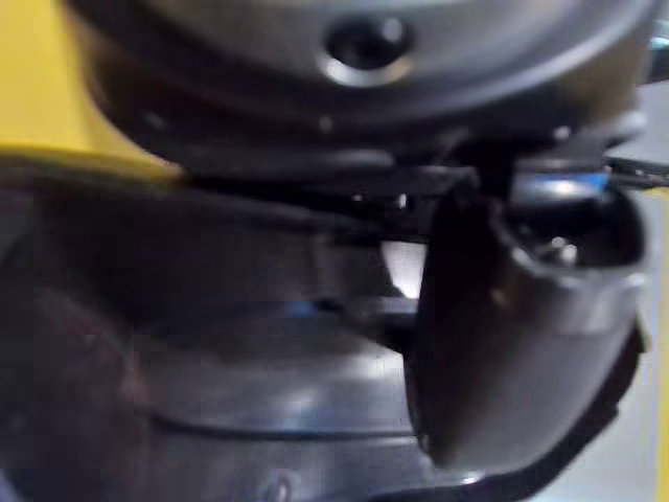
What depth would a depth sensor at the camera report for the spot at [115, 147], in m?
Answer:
The spot at [115, 147] sits about 0.087m away.
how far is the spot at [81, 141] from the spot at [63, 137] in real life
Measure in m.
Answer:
Just about 0.033m.
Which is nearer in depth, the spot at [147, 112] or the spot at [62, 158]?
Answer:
Closer: the spot at [147, 112]
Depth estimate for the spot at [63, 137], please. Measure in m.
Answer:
Its depth is about 0.113m.
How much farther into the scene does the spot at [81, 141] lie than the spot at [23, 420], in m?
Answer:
About 0.024m.
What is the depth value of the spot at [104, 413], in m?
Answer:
0.080m.
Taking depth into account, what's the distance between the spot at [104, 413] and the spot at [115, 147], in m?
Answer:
I'd say 0.072m.
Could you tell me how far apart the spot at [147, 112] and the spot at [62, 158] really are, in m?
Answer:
About 0.044m, straight-line.
